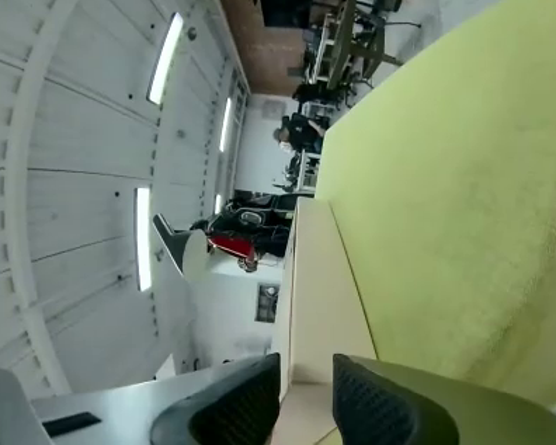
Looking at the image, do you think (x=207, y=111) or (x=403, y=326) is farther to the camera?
(x=207, y=111)

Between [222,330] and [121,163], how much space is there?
3.943 meters

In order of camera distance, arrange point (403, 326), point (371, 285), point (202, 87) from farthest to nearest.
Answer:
point (202, 87), point (371, 285), point (403, 326)

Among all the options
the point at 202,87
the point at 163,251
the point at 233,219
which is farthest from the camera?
the point at 202,87

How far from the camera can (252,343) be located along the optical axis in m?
4.455

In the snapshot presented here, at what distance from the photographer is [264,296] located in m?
4.401

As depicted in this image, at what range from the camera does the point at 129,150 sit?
2471mm

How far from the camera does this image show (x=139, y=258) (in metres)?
2.304

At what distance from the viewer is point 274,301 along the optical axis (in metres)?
4.363

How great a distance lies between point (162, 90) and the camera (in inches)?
92.00

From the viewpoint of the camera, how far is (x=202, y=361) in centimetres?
450.0

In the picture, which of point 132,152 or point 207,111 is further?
point 207,111

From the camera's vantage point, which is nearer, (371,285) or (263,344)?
(371,285)

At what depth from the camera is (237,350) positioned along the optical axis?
447.7 cm

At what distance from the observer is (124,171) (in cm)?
243.1

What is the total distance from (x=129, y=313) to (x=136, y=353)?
0.707 m

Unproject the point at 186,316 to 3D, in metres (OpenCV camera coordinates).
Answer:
(-2.134, 2.064, 4.359)

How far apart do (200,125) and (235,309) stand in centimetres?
407.0

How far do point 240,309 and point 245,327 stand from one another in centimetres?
46.3

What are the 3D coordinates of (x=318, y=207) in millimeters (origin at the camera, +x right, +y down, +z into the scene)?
(72, -29, 383)

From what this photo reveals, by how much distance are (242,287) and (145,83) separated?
3987 mm

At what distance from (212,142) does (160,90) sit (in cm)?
283.4

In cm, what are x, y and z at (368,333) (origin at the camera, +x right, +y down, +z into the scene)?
(7.1, 8.7, 14.2)
